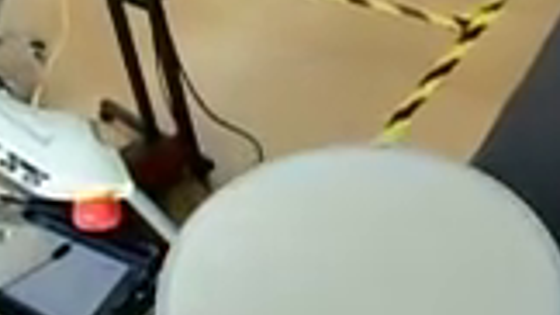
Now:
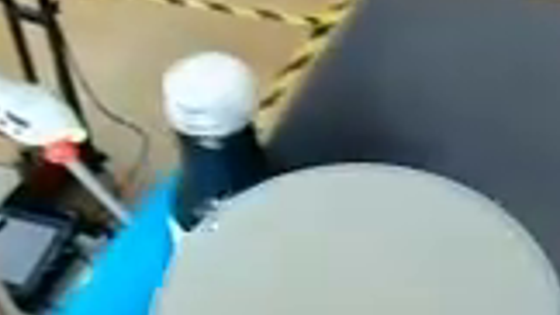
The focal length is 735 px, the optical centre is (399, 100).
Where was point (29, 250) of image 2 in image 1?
[95, 289]
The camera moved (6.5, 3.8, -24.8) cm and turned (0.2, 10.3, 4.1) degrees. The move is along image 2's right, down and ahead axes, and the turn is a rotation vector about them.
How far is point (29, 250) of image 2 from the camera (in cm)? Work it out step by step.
Match in image 1: (95, 289)
Lens distortion: too large to triangulate
Estimated depth ≈ 101.0 cm
